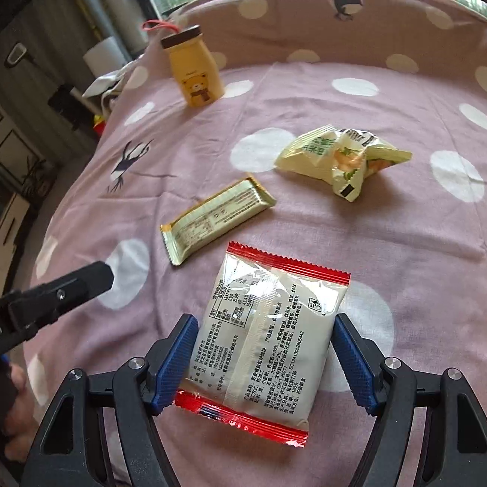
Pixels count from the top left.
The camera is separated from the yellow bear bottle by 254 millimeters.
The length of the gold bar packet at pixel (x=216, y=219) is about 94 millimeters.
The red-edged white snack packet at pixel (x=266, y=337) and the crumpled pale yellow-green snack bag at pixel (x=341, y=157) sit about 140 millimeters from each other.
